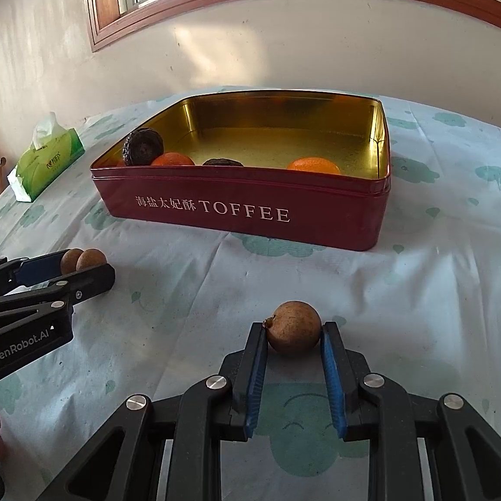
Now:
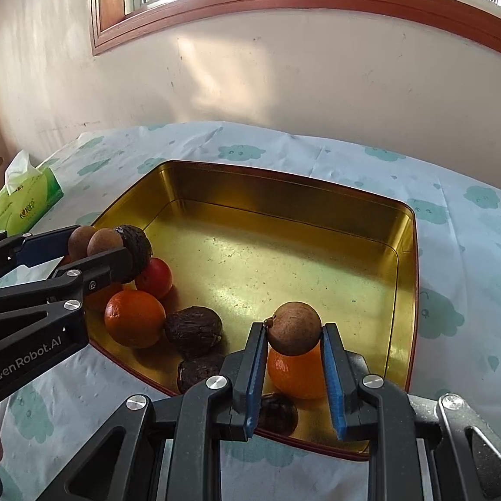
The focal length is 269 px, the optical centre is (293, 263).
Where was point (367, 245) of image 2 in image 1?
[352, 138]
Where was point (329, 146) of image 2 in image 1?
hidden
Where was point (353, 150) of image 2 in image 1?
hidden
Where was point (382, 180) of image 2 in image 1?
hidden
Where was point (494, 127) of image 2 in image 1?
[457, 71]
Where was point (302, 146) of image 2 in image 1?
hidden
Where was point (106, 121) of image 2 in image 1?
[108, 111]
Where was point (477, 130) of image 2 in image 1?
[443, 76]
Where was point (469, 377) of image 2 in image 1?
[455, 207]
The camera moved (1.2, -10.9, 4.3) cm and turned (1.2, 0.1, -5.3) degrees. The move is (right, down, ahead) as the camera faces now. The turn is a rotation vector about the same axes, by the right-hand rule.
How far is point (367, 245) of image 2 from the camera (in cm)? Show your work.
In image 1: (352, 138)
Lens distortion: too large to triangulate
Depth ≈ 22.7 cm
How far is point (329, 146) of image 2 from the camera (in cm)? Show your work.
In image 1: hidden, so can't triangulate
Depth ≈ 35.2 cm
